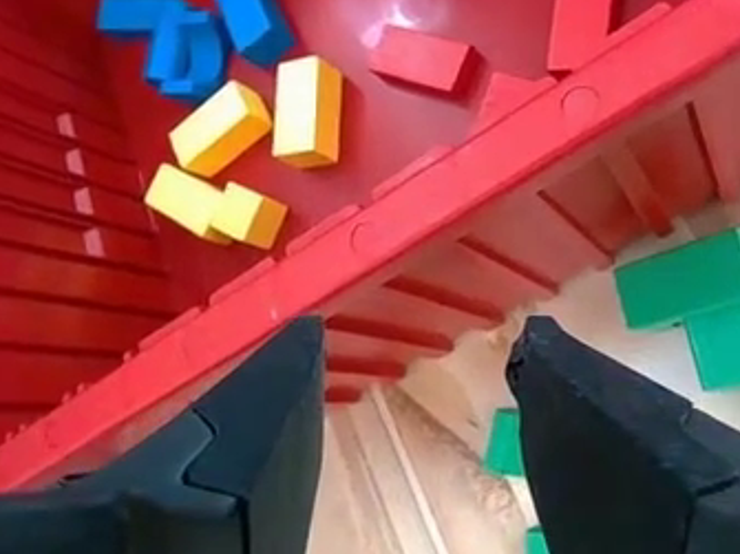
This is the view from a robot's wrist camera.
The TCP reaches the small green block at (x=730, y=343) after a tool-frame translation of 143 mm right, 97 mm down and 169 mm forward.
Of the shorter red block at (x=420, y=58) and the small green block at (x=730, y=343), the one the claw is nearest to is the small green block.
